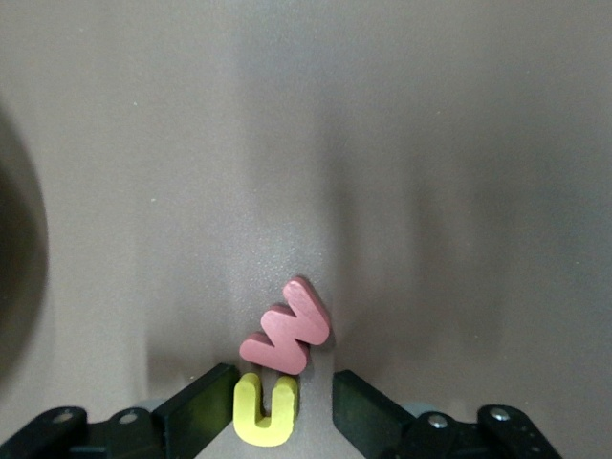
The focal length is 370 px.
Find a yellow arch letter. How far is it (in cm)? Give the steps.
Position in the image: (265, 413)
Edges: (233, 408), (297, 412)
Span in the image = √((297 - 233)² + (412 - 408)²) = 64 px
Actual span ≈ 2.4 cm
Depth = focal length · actual span / span in the image = 370 · 2.4 / 64 = 13.9 cm
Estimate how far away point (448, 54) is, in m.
0.135
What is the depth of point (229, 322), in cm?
14.5
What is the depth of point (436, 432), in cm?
10.2
